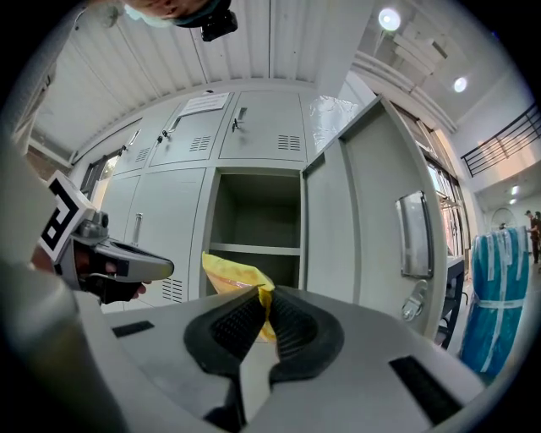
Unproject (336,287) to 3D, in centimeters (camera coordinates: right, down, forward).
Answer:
(10.6, 11.0, 17.8)

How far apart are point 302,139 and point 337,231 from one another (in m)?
0.323

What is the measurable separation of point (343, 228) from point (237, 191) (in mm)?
469

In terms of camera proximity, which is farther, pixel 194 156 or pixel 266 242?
pixel 266 242

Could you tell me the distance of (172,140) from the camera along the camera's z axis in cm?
36.2

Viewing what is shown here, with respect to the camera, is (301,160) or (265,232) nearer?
(301,160)

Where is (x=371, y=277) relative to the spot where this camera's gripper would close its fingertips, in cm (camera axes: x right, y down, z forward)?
(13.8, 2.4, 2.6)

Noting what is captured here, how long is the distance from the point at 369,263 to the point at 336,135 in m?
0.229

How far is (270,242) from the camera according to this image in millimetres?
685

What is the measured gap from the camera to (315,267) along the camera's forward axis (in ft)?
0.814

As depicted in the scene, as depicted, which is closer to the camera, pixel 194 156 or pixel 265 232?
pixel 194 156

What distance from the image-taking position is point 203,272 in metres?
0.281

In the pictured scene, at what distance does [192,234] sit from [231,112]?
0.455 meters

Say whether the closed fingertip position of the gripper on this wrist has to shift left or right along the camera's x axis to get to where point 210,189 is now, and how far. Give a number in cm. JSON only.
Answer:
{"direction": "left", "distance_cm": 15.5}

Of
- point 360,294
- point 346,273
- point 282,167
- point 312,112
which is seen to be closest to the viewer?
point 360,294

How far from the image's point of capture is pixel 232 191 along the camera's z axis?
1.829 feet

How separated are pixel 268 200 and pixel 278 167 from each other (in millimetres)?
317

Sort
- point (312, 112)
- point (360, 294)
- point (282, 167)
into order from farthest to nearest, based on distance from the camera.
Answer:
1. point (312, 112)
2. point (282, 167)
3. point (360, 294)

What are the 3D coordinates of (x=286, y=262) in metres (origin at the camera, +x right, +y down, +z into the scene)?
(0.087, 0.235, 0.659)

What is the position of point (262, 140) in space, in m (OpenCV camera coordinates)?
(-0.026, -0.241, 0.358)

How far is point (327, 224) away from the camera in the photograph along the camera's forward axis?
0.232m

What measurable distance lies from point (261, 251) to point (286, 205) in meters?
0.428

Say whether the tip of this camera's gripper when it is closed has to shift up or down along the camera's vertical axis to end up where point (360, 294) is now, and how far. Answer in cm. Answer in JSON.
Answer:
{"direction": "down", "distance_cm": 5.2}

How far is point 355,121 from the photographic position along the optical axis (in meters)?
0.160

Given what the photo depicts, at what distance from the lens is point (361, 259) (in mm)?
153

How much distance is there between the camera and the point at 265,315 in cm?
10.3

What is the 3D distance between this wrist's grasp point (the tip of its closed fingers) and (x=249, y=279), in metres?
0.019
